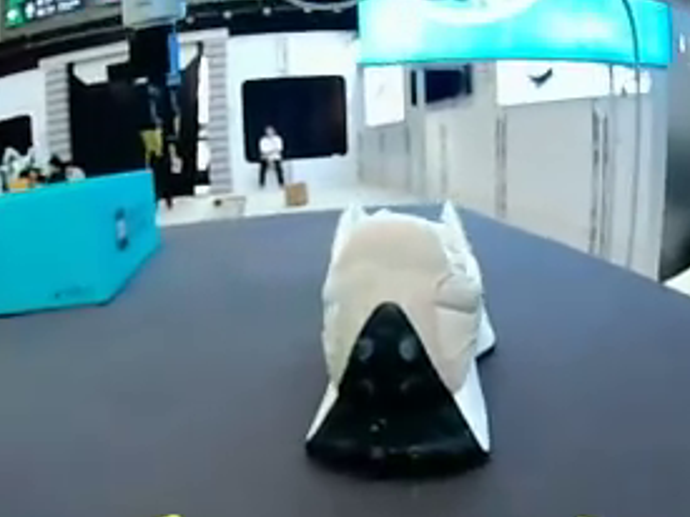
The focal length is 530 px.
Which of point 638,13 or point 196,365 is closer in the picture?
point 196,365

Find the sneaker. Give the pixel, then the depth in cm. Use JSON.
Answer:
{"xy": [395, 340], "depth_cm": 22.2}

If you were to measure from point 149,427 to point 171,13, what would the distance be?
0.627 metres

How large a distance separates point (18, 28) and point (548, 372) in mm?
7234

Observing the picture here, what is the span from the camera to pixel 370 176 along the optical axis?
6.965m

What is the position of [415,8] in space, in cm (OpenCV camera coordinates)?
(22.1, -85.1, 164.8)

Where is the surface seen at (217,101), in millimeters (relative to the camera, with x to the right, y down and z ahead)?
(-1640, -2029, 6481)

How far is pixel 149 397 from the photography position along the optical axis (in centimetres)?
33.7

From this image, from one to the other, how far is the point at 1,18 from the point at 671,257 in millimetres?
7319

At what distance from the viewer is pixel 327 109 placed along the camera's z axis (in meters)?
6.441

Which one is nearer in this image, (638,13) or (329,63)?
(638,13)

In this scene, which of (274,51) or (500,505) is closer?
(500,505)

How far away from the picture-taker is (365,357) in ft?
0.741

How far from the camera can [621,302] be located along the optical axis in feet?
1.624

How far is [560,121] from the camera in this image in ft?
13.291

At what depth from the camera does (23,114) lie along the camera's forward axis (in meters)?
5.570

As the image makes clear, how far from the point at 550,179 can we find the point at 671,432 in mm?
4432

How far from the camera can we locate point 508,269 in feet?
2.093
